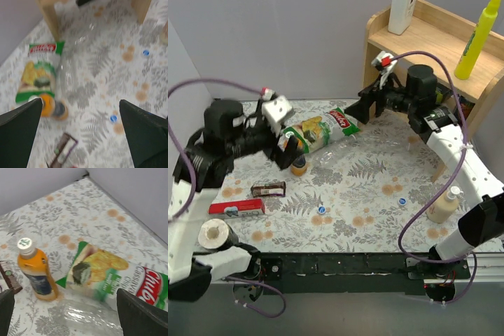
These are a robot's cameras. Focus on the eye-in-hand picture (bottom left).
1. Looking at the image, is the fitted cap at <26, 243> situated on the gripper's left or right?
left
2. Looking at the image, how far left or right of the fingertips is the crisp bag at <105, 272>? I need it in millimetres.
right: 91 mm
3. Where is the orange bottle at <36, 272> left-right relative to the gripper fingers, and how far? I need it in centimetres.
left: 6.2 cm
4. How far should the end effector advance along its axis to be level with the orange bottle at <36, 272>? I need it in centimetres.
roughly 16.6 cm
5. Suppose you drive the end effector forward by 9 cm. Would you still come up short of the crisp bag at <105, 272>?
yep
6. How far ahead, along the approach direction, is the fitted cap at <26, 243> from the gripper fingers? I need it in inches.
roughly 7.3 in
